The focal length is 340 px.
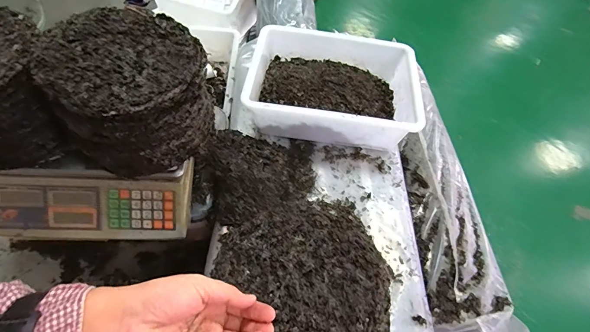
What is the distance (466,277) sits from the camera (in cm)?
63.2

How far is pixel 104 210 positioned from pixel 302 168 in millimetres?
366

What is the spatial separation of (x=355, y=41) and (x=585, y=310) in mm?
1508

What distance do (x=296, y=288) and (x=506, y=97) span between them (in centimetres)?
227.1

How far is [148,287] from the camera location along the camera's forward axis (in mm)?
305

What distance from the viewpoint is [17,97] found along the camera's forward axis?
1.491 feet

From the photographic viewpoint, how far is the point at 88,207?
0.563 metres

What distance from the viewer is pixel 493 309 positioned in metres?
0.606

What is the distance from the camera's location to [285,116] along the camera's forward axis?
0.674m

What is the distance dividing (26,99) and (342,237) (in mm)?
467

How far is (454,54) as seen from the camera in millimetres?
2331

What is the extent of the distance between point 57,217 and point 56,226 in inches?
0.58

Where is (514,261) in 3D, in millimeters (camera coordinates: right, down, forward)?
(918, 398, 1414)

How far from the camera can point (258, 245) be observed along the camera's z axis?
0.445 meters

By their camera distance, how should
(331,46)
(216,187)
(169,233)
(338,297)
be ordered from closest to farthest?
(338,297)
(169,233)
(216,187)
(331,46)

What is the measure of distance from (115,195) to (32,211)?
5.47 inches

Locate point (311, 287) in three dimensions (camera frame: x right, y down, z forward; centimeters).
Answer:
(2.0, 14.7, 40.9)

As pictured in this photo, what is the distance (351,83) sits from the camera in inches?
29.83

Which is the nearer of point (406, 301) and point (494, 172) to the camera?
point (406, 301)

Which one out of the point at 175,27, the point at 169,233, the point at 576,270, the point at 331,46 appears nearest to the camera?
the point at 175,27

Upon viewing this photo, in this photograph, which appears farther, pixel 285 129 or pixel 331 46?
pixel 331 46

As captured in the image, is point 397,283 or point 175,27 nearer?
point 175,27

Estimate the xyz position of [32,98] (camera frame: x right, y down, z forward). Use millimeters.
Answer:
(-361, -93, 465)
